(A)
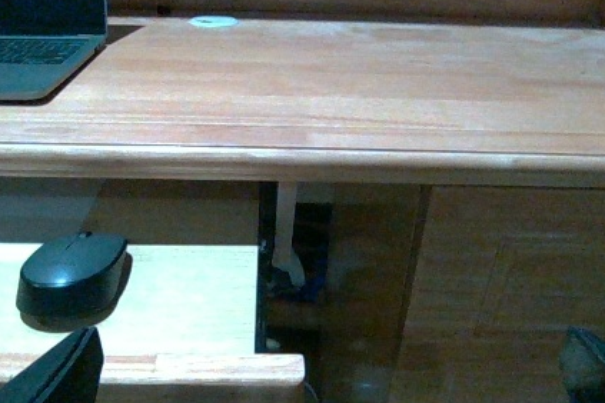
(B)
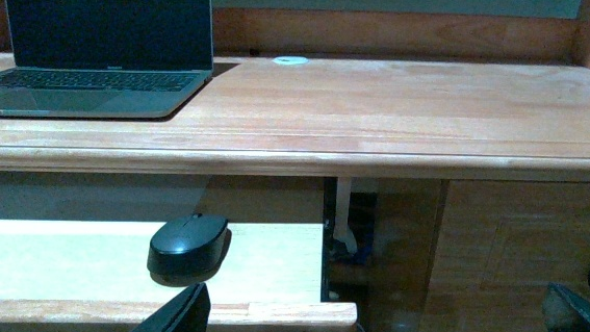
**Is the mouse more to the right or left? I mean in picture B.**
Left.

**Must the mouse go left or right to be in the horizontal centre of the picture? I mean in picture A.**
Right.

